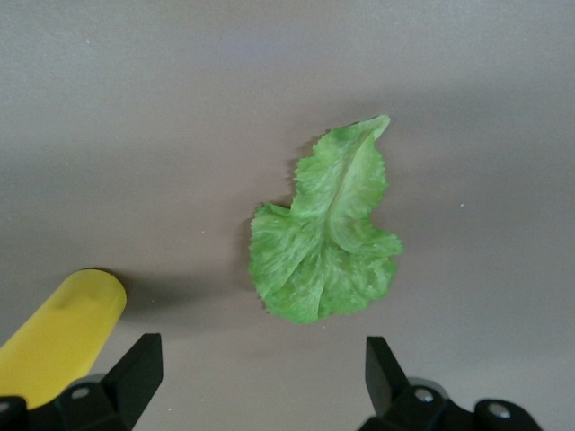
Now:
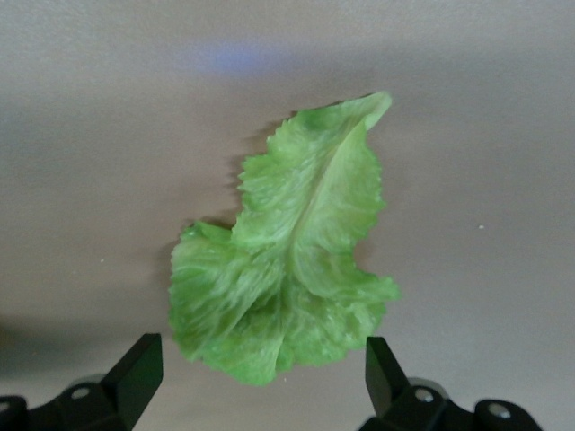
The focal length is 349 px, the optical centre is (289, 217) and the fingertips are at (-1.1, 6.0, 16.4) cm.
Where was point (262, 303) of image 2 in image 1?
[309, 259]
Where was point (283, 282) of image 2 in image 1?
[322, 245]
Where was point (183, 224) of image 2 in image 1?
[256, 206]
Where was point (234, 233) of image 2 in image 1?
[291, 208]
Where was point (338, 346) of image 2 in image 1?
[362, 295]
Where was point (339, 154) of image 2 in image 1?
[357, 155]
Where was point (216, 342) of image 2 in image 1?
[278, 288]
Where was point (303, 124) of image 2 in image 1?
[334, 137]
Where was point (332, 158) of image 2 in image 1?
[353, 158]
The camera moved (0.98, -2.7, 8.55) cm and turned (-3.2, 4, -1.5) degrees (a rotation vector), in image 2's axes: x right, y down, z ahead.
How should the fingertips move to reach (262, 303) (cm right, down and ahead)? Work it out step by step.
Same point in image 1: (309, 259)
Lens distortion: small
Corrected for the turn = (309, 259) rotated by (3.2, -4, 1.5) degrees = (284, 239)
Shift in y = 239 − 303 = -64 px
Pixels from centre = 239 − 217 = 22 px
Depth = (focal length × move down − pixels from centre × move ahead) ÷ shift = (349 × (-2.7) − 22 × 8.55) ÷ (-64) = (-942.3 − 188.1) ÷ (-64) = -1130.4 ÷ (-64) = 17.7 cm
Right of the camera = (x − centre x) × depth ÷ focal length = (262 − 289) × 17.7 ÷ 349 = -1.4 cm
Down from the camera = (y − centre y) × depth ÷ focal length = (303 − 217) × 17.7 ÷ 349 = 4.4 cm
From the fingertips = (right, down, depth) − fingertips = (-1.4, 4.4, 17.7) − (-1.1, 6.0, 16.4) = (-0.3, -1.6, 1.3) cm
If I closed now, would that point be between the fingertips? maybe
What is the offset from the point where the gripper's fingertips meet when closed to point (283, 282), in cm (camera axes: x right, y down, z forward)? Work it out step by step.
Same point in image 1: (322, 245)
Lens distortion: small
Corrected for the turn = (322, 245) rotated by (3.2, -4, 1.5) degrees = (297, 226)
Shift in y = 226 − 282 = -56 px
Pixels from centre = 226 − 217 = 9 px
Depth = (focal length × move down − pixels from centre × move ahead) ÷ shift = (349 × (-2.7) − 9 × 8.55) ÷ (-56) = (-942.3 − 76.95) ÷ (-56) = -1019.25 ÷ (-56) = 18.2 cm
Right of the camera = (x − centre x) × depth ÷ focal length = (283 − 289) × 18.2 ÷ 349 = -0.3 cm
Down from the camera = (y − centre y) × depth ÷ focal length = (282 − 217) × 18.2 ÷ 349 = 3.4 cm
From the fingertips = (right, down, depth) − fingertips = (-0.3, 3.4, 18.2) − (-1.1, 6.0, 16.4) = (0.8, -2.6, 1.8) cm
If I closed now, would that point be between the fingertips? no
